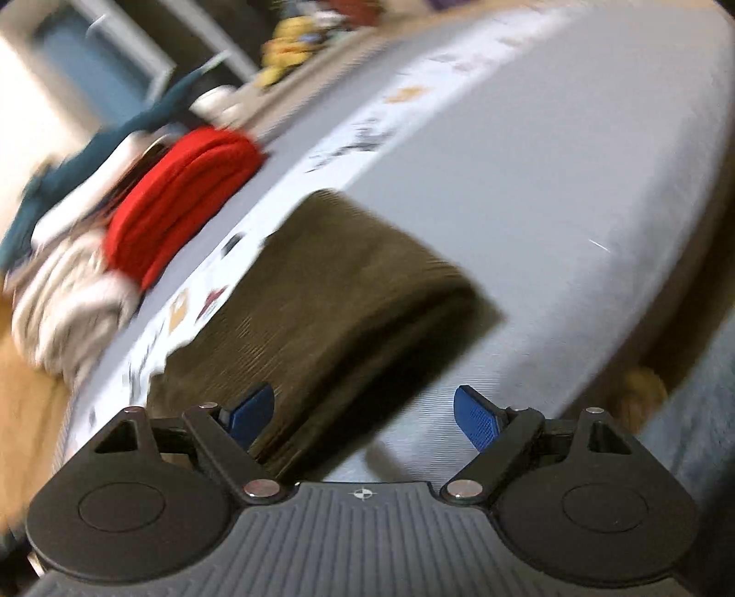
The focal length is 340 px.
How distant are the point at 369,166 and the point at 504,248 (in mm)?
318

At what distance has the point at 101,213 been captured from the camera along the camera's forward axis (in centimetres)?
87.1

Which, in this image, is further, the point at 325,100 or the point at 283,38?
the point at 283,38

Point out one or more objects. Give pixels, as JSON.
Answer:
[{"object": "pants", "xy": [349, 294]}]

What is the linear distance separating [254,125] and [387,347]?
150.1 centimetres

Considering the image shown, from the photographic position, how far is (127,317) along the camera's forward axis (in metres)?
0.922

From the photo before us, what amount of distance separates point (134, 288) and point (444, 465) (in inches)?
44.28

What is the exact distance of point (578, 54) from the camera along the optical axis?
35.6cm

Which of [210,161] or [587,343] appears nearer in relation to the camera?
[587,343]

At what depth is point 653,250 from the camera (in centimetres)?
16.1

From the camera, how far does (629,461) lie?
0.175ft

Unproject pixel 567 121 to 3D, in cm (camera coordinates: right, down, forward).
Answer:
(21.9, -20.0, 28.3)

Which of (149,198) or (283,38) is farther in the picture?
(283,38)

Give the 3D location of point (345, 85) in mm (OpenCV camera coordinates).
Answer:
(-68, -833, 1100)

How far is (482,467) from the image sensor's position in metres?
0.064

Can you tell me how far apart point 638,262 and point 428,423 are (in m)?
0.169

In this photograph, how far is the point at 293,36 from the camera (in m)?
1.294

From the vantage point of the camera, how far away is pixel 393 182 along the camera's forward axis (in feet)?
1.365
